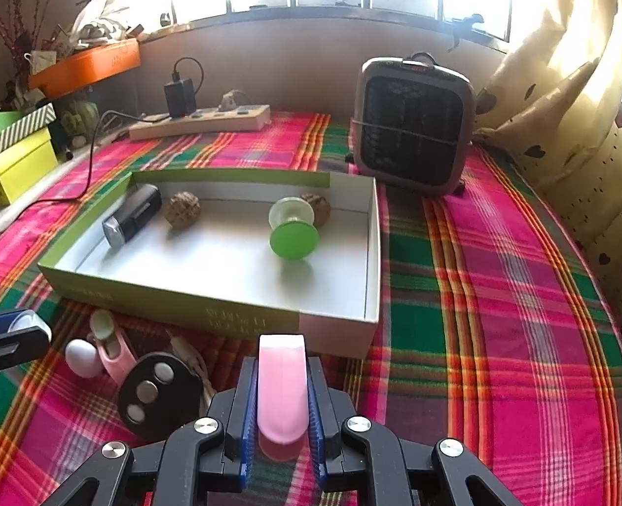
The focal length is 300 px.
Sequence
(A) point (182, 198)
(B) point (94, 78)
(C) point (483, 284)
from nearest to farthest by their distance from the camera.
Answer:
(C) point (483, 284) < (A) point (182, 198) < (B) point (94, 78)

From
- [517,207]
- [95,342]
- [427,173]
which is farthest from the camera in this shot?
[517,207]

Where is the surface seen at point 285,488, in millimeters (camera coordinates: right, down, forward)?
(-9, 105, 107)

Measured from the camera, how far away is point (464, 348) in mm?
166

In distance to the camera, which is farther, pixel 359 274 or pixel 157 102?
pixel 157 102

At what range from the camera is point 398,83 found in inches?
9.48

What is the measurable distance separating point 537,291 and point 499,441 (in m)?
0.141

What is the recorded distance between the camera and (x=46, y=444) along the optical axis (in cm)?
9.8

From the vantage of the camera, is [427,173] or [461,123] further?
[427,173]

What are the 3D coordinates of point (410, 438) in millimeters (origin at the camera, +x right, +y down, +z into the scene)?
(53, 90, 126)

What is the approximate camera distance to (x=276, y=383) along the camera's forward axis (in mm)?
99

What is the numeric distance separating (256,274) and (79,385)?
0.467ft

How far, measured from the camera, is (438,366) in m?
0.157

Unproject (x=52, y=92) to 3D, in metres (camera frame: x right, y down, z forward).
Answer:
(-0.538, -0.382, 0.411)

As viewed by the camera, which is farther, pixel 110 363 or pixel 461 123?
pixel 461 123

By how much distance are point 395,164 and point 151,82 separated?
62.7 centimetres

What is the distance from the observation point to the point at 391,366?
0.516 ft

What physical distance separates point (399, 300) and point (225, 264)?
124 mm

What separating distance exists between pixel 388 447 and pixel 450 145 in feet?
0.863

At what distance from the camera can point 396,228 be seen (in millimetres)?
253

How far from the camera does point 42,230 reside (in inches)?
10.26

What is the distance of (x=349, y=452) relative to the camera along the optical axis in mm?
68

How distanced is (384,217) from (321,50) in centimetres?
42.3
